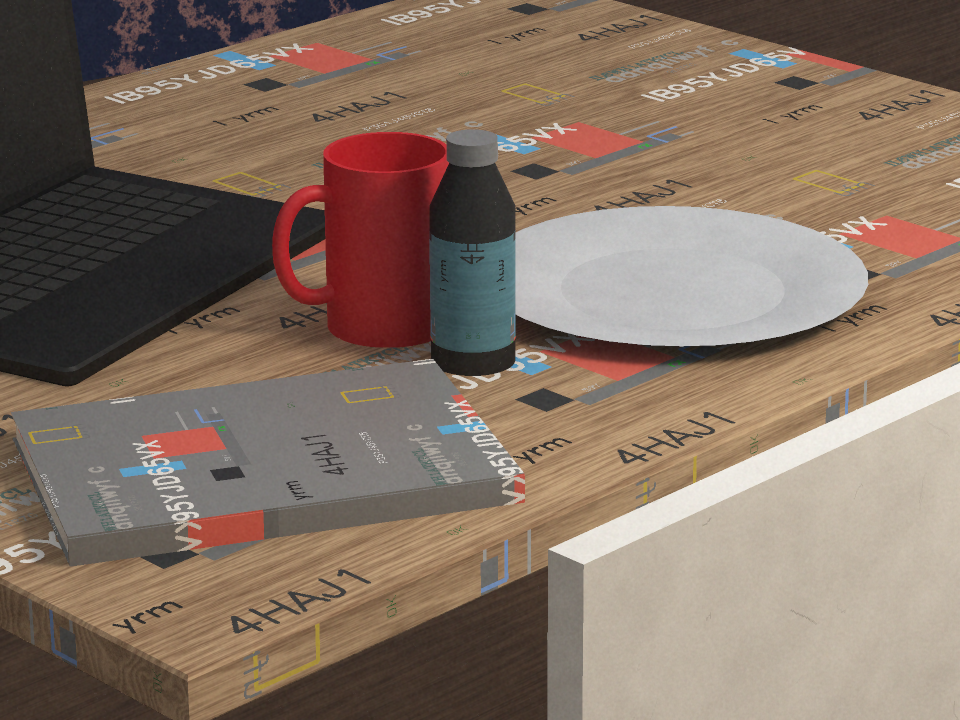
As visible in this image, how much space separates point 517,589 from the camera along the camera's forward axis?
3178mm

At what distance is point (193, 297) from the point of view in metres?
1.94

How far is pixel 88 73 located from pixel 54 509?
3.15 meters

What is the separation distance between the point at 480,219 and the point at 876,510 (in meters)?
0.47

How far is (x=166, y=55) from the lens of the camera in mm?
4811

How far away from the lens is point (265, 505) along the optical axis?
1.65 metres

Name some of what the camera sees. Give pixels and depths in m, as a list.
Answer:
- book [261,461]: 1.704 m
- plate [682,276]: 1.994 m

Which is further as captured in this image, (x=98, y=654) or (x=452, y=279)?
(x=452, y=279)

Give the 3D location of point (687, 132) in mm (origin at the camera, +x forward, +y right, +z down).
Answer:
(2271, 150, -164)

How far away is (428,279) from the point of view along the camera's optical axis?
189.0cm

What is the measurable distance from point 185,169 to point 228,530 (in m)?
0.60

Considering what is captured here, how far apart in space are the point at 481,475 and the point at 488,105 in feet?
2.27

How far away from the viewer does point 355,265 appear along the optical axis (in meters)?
1.88

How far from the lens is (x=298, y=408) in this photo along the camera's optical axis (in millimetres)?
1770

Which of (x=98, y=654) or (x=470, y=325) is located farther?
(x=470, y=325)

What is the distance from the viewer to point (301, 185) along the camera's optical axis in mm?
2169

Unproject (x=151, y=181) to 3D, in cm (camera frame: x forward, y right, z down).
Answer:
(214.1, -22.4, -12.2)

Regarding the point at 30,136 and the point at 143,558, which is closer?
the point at 143,558
